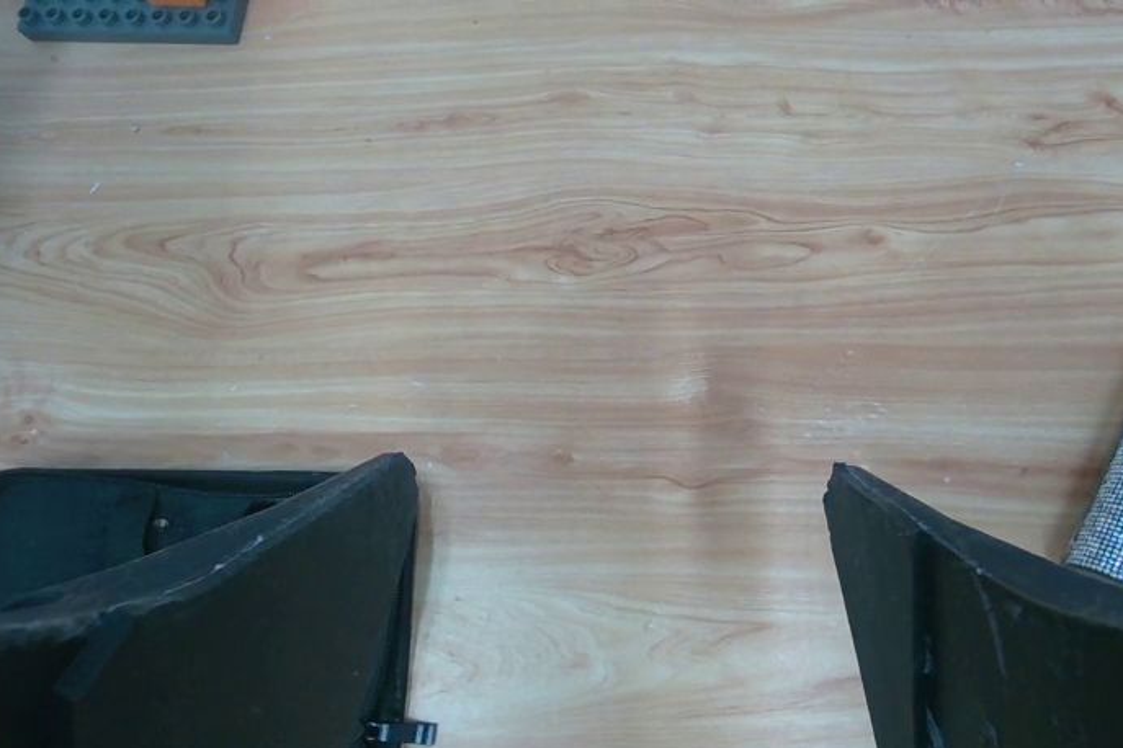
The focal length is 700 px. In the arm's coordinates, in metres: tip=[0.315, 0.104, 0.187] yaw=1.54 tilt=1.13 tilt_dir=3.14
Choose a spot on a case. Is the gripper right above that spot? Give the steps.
Case: at (58, 523)
Spot straight below the gripper: (662, 523)
Error right in the image ~ -0.284 m
Error up in the image ~ 0.001 m
Image right, in the arm's axes = (cos(yaw), sin(yaw)) = (cos(1.54), sin(1.54)) = (0.031, 1.000)
Image up, in the arm's axes = (-sin(yaw), cos(yaw)) = (-1.000, 0.031)
Move = error right * image right + error up * image up = -0.284 * (0.031, 1.000) + 0.001 * (-1.000, 0.031) = (-0.010, -0.284) m
Goal = tip + move = (0.315, 0.104) + (-0.010, -0.284) = (0.305, -0.180) m
Length of the move = sqrt((-0.010)**2 + (-0.284)**2) = 0.284 m
Lined up (within 0.02 m)? 0.284 >= 0.02, so no
